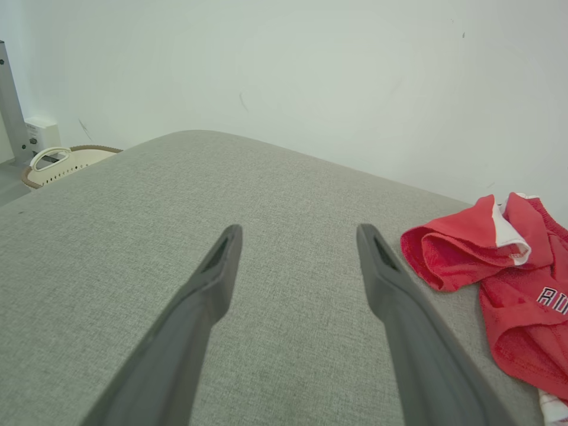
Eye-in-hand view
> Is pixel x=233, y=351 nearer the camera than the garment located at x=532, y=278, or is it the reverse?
Pixel x=233, y=351.
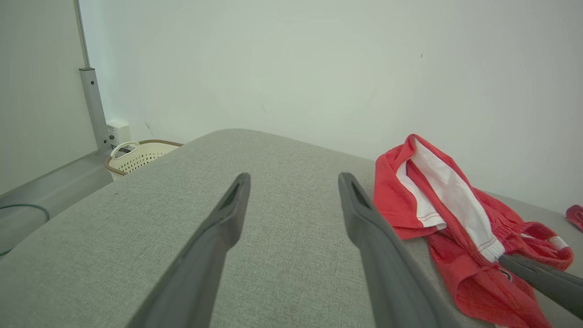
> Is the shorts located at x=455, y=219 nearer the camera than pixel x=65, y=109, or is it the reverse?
The shorts located at x=455, y=219.
